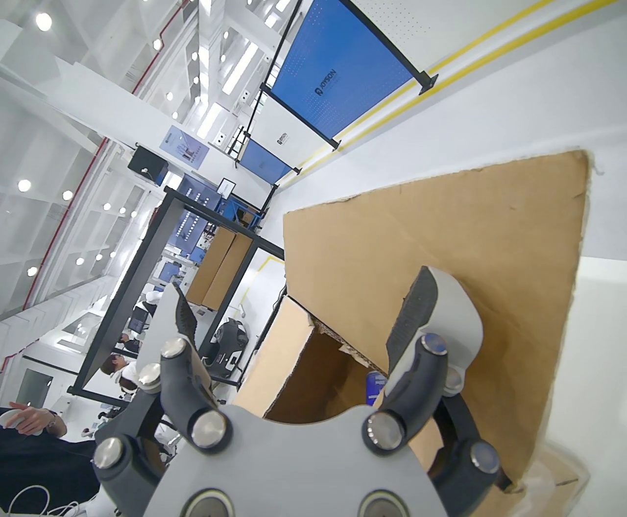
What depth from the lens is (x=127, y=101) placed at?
311.5cm

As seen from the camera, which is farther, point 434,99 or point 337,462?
point 434,99

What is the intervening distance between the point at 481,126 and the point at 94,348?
1.953 m

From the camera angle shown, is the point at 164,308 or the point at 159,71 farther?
the point at 159,71

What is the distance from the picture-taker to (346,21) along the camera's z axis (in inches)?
60.40

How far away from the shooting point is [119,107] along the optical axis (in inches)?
121.96

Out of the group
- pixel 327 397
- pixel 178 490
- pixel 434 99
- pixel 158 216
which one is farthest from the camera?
pixel 434 99

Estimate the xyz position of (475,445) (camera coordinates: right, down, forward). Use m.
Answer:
(0.047, 0.053, 0.064)

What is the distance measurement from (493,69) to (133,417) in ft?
6.867

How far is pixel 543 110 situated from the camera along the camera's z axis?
936 millimetres

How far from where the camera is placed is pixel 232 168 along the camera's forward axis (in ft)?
12.200

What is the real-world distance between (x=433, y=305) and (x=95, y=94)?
4688 mm

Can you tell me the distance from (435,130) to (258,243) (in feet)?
4.765

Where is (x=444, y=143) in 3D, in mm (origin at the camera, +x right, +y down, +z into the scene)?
(822, -690, 1396)

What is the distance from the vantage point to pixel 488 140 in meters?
1.130

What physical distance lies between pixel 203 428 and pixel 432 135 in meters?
1.897

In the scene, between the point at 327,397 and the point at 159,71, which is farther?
the point at 159,71

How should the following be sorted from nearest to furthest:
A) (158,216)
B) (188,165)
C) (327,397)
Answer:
(327,397) → (158,216) → (188,165)

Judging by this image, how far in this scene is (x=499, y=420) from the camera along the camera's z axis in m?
0.096

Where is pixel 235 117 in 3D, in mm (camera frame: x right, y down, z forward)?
(-1595, -3045, 5065)

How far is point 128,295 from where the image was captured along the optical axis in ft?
2.697

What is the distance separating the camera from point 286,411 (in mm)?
373

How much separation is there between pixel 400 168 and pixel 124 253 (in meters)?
5.924
